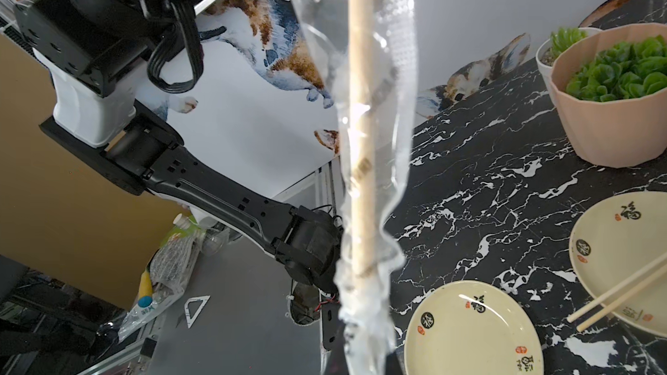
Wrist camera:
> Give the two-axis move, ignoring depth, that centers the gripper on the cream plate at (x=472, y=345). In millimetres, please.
right by 120 mm and down by 242 mm
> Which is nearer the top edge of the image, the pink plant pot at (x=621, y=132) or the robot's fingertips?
the pink plant pot at (x=621, y=132)
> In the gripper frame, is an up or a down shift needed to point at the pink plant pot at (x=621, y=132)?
down
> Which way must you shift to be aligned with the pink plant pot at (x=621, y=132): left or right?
right
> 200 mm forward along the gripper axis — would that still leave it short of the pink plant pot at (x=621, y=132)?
yes
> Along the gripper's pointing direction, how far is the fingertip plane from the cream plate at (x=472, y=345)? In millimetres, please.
roughly 168 mm
